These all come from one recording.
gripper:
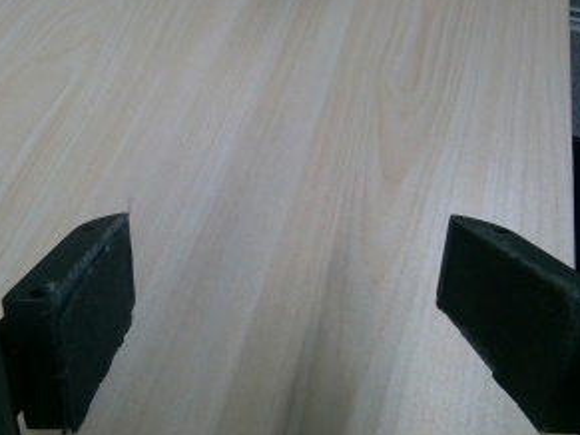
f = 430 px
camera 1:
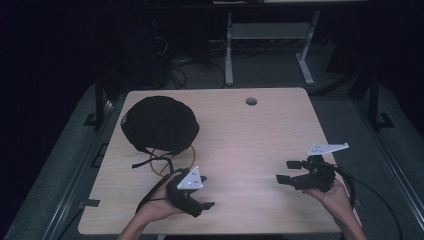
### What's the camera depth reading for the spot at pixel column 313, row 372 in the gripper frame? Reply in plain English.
The spot at pixel column 313, row 372 in the gripper frame sits about 14.8 cm away.

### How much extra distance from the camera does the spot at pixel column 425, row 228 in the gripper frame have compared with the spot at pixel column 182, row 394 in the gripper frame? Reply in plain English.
3.2 cm, approximately.

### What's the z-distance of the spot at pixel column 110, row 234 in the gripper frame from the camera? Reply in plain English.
About 8.4 cm.

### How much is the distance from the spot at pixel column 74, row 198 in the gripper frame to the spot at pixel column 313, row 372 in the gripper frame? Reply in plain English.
~11.8 cm

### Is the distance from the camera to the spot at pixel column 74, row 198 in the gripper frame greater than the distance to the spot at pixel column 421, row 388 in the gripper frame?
Yes.

